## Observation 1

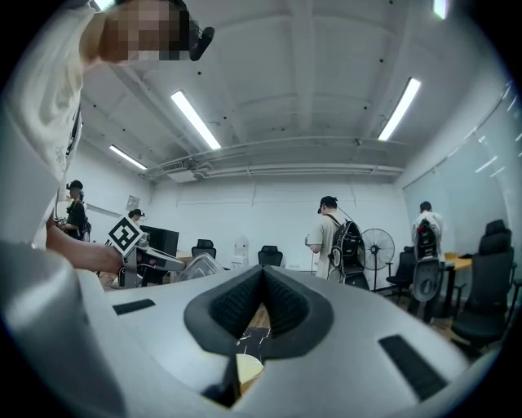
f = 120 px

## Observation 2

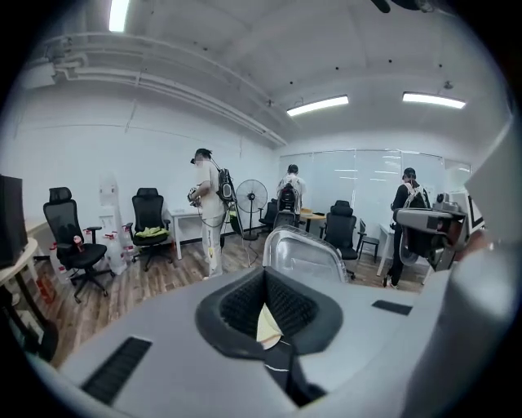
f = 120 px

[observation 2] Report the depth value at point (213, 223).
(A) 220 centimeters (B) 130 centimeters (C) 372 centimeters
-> B
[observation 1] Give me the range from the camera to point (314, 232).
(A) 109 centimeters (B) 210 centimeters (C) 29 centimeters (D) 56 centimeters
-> A
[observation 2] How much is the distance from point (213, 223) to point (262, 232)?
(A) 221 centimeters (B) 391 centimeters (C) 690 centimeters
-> A
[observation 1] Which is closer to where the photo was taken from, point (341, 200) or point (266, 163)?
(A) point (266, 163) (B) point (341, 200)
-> B
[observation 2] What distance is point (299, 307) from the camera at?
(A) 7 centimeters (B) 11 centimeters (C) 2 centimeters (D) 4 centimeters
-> A
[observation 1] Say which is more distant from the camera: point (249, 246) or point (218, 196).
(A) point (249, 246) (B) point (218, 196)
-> B
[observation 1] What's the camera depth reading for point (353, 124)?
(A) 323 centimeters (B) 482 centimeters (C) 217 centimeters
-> C
